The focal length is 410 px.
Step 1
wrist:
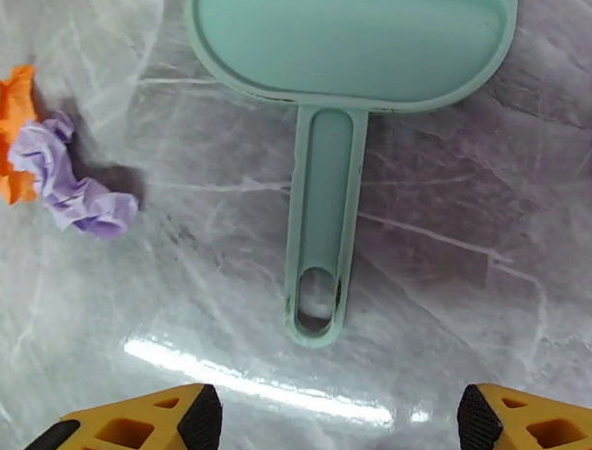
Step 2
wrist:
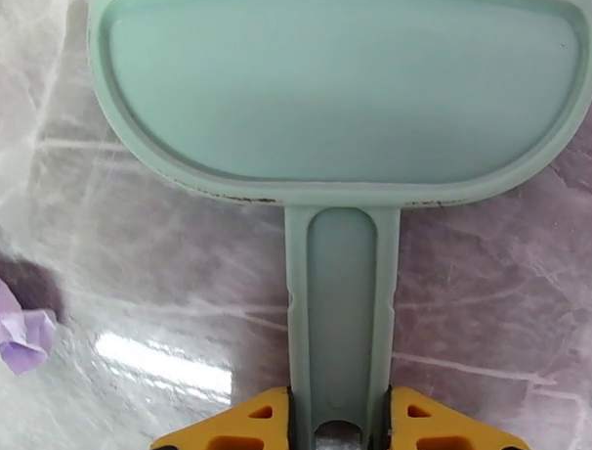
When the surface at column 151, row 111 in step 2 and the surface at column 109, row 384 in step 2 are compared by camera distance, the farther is the surface at column 109, row 384 in step 2.
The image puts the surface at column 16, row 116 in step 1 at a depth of 15.5 cm.
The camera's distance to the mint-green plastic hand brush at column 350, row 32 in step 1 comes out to 13.0 cm.
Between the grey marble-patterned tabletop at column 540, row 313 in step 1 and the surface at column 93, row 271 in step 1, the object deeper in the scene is the surface at column 93, row 271 in step 1.
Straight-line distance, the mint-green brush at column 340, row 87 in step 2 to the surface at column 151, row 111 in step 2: 4.0 cm.
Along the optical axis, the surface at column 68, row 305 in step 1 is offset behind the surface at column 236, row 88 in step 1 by 3.0 cm.
